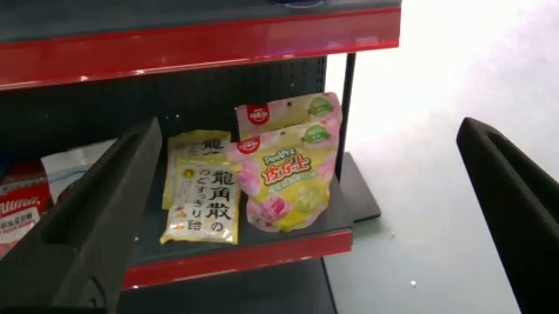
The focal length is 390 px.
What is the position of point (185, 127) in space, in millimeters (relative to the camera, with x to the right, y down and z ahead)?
(-208, -66, 857)

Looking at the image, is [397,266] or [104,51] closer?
[104,51]

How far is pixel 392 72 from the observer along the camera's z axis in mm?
2007

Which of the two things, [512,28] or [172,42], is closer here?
[172,42]

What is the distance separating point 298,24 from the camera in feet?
1.244

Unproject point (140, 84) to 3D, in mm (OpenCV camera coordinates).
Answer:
(-282, -148, 781)

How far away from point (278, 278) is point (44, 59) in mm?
869

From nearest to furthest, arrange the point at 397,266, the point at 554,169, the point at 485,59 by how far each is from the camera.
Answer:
1. the point at 397,266
2. the point at 554,169
3. the point at 485,59

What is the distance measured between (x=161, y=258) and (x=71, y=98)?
1.240 feet

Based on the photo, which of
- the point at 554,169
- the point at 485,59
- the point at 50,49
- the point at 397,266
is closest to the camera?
the point at 50,49

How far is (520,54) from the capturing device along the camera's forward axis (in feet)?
6.912

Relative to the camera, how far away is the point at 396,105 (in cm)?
183.8

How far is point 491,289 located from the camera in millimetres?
1248

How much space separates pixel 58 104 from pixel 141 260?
0.369 meters

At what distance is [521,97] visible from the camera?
1884 mm

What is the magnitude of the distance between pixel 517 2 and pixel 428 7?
60.0 centimetres

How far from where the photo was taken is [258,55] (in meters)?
0.384

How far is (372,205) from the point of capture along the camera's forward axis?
1421 millimetres

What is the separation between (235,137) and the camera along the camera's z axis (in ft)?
2.855

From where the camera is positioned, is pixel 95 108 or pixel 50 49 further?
pixel 95 108

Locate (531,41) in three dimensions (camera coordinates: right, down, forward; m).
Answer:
(1.430, -0.657, 2.183)

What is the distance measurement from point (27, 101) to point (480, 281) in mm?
1354

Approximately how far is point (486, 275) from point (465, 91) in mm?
978
